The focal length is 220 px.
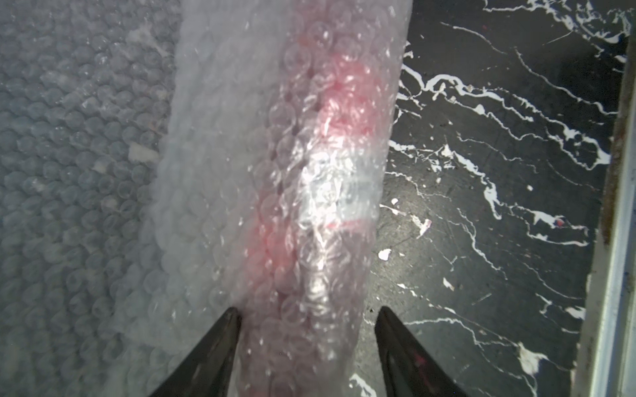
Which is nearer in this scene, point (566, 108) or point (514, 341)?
point (514, 341)

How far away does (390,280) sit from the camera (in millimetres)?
132

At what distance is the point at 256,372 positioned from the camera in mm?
80

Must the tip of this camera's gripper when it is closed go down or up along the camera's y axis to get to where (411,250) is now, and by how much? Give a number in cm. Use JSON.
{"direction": "up", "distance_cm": 1.8}

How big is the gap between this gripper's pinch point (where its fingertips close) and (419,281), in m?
0.076

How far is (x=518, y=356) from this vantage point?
5.22 inches

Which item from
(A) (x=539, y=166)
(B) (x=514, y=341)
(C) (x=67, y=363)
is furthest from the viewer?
(A) (x=539, y=166)

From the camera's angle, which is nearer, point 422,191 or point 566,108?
point 422,191

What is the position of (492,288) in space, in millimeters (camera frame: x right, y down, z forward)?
(113, 55, 137)

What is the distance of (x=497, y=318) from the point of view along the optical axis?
13.5 cm

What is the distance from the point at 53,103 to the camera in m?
0.130

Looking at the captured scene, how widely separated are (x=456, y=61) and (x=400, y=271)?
0.479 feet

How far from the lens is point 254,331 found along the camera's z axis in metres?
0.083

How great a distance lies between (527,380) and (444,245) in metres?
0.086

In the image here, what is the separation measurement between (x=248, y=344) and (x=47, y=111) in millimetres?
168

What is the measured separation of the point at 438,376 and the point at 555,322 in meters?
0.141

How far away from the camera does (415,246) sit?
0.448 ft

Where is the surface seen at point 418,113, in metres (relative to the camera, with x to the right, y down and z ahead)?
(0.073, -0.051, 0.152)

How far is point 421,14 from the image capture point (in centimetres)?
16.5

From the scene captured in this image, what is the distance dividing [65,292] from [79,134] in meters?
0.081

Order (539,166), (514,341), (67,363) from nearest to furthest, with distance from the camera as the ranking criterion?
(67,363), (514,341), (539,166)

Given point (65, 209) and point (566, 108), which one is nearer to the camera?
point (65, 209)

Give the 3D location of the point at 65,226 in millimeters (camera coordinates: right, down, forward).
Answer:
(-133, 17, 120)

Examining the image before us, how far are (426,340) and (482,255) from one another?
61mm

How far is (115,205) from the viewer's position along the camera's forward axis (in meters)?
0.124

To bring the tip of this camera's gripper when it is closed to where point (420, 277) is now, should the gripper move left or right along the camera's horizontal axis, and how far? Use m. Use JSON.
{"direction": "right", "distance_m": 0.066}

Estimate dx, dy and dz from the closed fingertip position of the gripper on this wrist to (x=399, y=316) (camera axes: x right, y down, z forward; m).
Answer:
(0.051, 0.016, 0.034)
